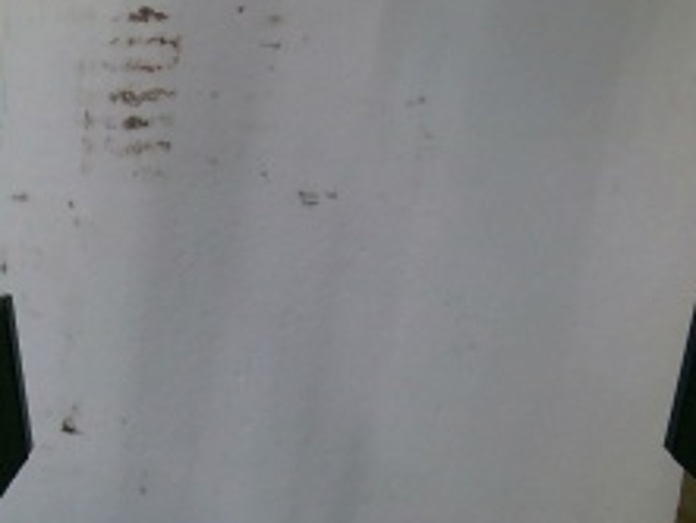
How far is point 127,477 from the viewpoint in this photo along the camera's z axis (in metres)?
0.286

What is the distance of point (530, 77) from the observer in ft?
0.939

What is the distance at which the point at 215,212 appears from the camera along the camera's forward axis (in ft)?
0.943

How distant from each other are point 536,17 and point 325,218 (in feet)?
0.380

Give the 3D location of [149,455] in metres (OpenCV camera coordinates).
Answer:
(-0.086, 0.084, 0.286)

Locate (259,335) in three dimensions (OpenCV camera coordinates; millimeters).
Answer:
(-38, 31, 286)

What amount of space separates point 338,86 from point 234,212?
6.7 centimetres

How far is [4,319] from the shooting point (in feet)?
0.294

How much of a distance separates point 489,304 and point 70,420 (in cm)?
18.7

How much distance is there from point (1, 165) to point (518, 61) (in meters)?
0.222

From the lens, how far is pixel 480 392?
28.4 centimetres

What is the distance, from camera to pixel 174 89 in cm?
28.9

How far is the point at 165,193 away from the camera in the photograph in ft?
0.945

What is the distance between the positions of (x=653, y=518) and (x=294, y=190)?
198mm

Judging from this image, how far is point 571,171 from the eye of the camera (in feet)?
0.936

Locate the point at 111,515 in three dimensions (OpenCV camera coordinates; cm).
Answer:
(-10.4, 11.2, 28.6)

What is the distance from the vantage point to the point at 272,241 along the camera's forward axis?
287mm

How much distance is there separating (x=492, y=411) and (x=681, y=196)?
0.113 metres
